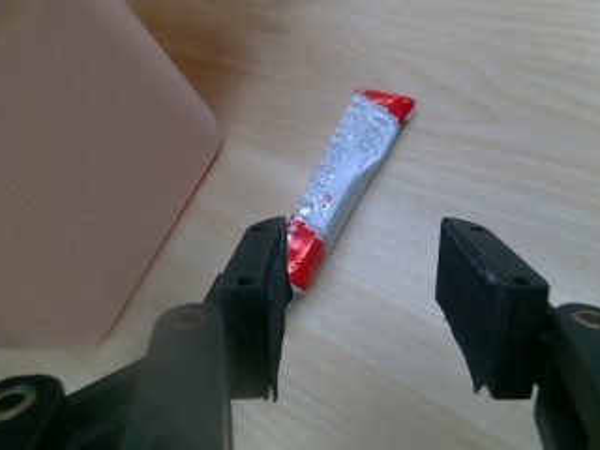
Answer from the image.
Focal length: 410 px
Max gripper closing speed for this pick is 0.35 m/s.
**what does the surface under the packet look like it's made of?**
It looks like light wood or a wood-grain laminate.

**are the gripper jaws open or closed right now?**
open, holding nothing

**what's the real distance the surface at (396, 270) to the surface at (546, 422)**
121 mm.

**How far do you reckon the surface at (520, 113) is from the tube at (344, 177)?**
91 mm.

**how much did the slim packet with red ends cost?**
I can't tell the price from the photo.

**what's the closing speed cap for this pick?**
The closing speed is capped at 0.35 m/s.

